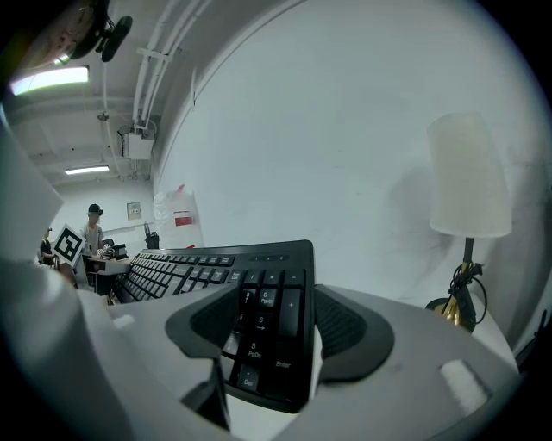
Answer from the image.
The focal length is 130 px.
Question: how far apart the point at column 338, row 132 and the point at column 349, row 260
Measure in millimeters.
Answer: It's about 351 millimeters.

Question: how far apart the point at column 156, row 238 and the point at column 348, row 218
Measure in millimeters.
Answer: It's about 4568 millimeters.

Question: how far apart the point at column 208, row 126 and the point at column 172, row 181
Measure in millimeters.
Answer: It's about 1115 millimeters.

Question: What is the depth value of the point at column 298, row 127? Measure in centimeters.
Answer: Depth: 35.6 centimeters.

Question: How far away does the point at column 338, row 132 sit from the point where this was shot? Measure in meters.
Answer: Roughly 0.292 meters from the viewpoint.

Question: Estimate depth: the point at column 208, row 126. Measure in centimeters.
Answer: Roughly 69.2 centimeters.

